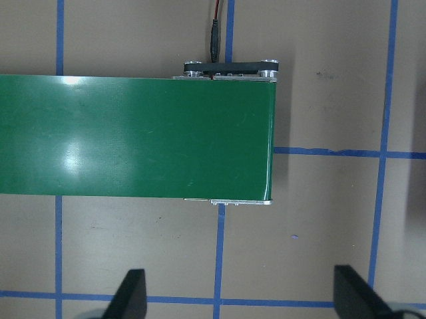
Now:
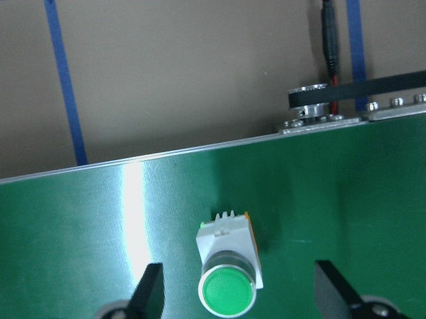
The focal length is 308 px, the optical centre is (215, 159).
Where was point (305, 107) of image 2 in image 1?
[191, 71]
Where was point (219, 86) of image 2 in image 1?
[152, 56]
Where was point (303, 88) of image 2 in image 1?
[191, 62]
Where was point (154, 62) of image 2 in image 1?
[116, 34]
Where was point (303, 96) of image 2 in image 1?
[191, 66]
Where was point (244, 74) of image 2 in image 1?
[167, 53]
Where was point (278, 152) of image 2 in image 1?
[168, 86]
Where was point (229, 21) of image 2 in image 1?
[164, 22]
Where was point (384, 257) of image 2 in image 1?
[212, 149]
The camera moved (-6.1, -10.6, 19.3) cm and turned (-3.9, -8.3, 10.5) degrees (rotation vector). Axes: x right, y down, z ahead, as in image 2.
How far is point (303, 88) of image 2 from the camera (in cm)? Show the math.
Match in image 1: (191, 62)
Lens distortion: small
Without the rotation = (191, 62) rotated by (3.9, 8.3, -10.5) degrees = (216, 41)
Disparity in x = 216 - 303 = -87 px
Pixels from centre = 216 - 215 = 1 px
Depth = (focal length * move right - pixels from centre * move ahead) / disparity = (308 * (-6.1) - 1 * 19.3) / (-87) = (-1878.8 - 19.3) / (-87) = -1898.1 / (-87) = 21.8 cm
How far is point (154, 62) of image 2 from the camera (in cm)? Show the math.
Match in image 1: (116, 34)
Lens distortion: small
Without the rotation = (116, 34) rotated by (3.9, 8.3, -10.5) degrees = (139, 31)
Disparity in y = 31 - 62 = -31 px
Pixels from centre = 31 - 159 = -128 px
Depth = (focal length * move down - pixels from centre * move ahead) / disparity = (308 * (-10.6) - (-128) * 19.3) / (-31) = (-3264.8 - (-2470.4)) / (-31) = -794.4 / (-31) = 25.6 cm
